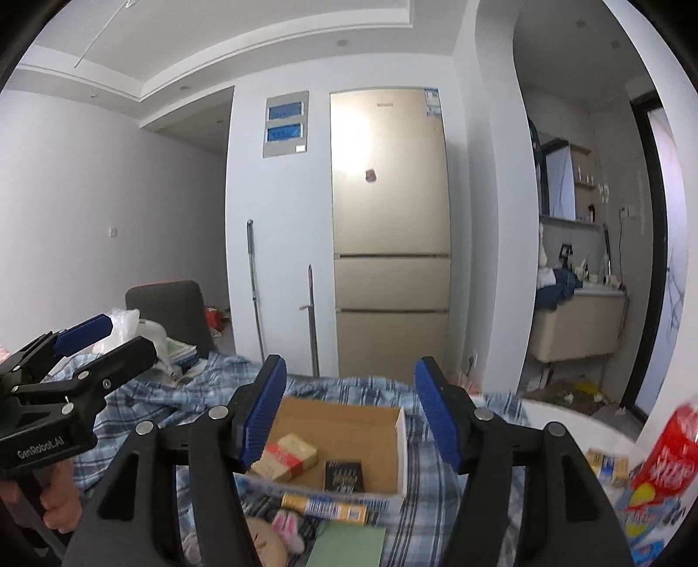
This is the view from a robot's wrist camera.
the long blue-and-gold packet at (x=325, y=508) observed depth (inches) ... 8
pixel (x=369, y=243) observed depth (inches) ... 45
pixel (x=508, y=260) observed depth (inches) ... 44
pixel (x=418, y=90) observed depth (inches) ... 38
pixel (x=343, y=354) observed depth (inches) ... 50
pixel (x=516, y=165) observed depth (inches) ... 40
